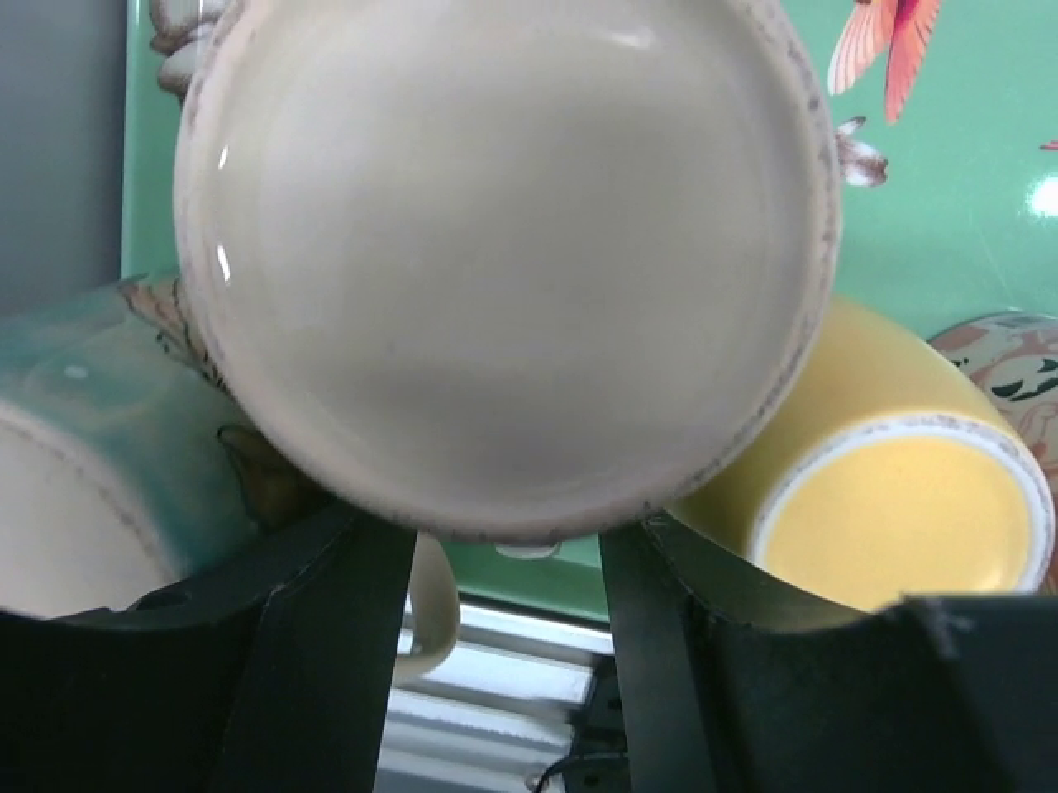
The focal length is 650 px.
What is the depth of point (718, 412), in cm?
7.9
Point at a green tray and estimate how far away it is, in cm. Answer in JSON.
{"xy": [949, 243], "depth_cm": 19.9}
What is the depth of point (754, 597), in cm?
7.4
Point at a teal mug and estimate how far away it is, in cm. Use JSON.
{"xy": [141, 479], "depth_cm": 8.4}
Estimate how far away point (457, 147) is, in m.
0.075
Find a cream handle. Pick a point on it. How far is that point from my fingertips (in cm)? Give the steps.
Where the fingertips would meet: at (503, 478), depth ≈ 14.9 cm
Cream handle: at (432, 582), depth ≈ 21.5 cm
Ahead = object depth − fingertip depth = 21.5 − 14.9 = 6.6 cm
Right of the fingertips ≈ -2.6 cm
Down from the fingertips ≈ 4.2 cm
Total distance = √(ahead² + right² + down²) = √(6.6² + (-2.6)² + 4.2²) = 8.2 cm
